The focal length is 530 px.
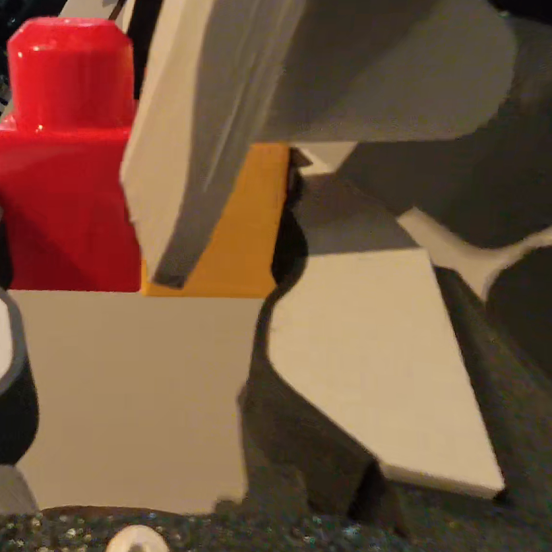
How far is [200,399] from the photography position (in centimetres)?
21.4

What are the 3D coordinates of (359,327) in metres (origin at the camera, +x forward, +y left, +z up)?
(0.085, -0.011, -0.007)

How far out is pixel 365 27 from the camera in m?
0.083

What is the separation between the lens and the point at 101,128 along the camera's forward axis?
10.1 cm

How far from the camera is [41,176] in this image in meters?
0.100

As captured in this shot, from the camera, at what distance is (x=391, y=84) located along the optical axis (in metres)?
0.089

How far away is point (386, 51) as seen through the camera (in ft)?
0.283

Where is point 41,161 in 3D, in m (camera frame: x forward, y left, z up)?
(0.099, 0.048, 0.024)

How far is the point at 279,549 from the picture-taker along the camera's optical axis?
5.5 cm

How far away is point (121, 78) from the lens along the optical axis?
10.0cm

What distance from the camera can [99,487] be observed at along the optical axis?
0.224m

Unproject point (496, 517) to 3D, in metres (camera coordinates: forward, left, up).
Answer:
(0.068, -0.021, -0.024)
